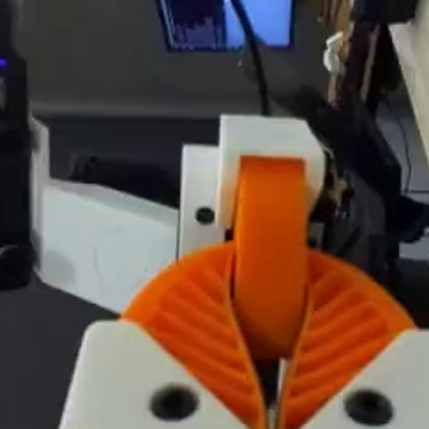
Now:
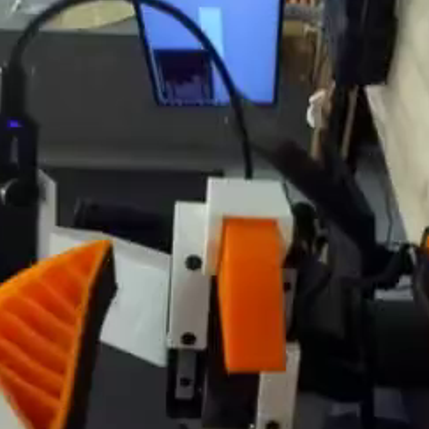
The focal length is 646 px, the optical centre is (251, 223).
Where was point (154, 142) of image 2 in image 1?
[165, 89]
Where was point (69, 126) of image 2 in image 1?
[78, 73]
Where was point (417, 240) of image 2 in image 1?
out of view
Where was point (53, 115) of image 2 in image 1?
[62, 62]
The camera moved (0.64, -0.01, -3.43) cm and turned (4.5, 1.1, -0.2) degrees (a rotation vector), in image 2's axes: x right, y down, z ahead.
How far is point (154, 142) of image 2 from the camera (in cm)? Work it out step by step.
Match in image 1: (165, 89)
Lens distortion: small
With the camera's turn undone = (165, 89) rotated by (-4.5, -1.1, 0.2) degrees = (154, 141)
Parallax in y = 141 − 142 = -1 px, too small to triangulate
Depth by eye ≈ 346.3 cm
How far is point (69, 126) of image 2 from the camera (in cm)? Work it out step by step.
Match in image 1: (78, 73)
Lens distortion: small
With the camera's turn undone = (78, 73) rotated by (-4.5, -1.1, 0.2) degrees = (68, 124)
Parallax in y = 124 − 126 = -2 px, too small to triangulate
Depth by eye ≈ 334.2 cm
